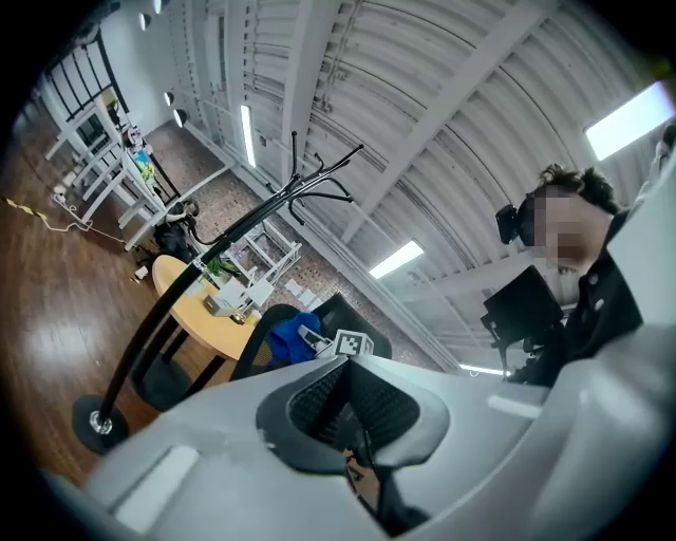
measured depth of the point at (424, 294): 261.0 centimeters
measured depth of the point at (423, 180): 156.4 centimeters
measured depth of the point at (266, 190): 336.6 centimeters
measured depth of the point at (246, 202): 317.3 centimeters
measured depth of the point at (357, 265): 311.1 centimeters
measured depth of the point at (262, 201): 330.2 centimeters
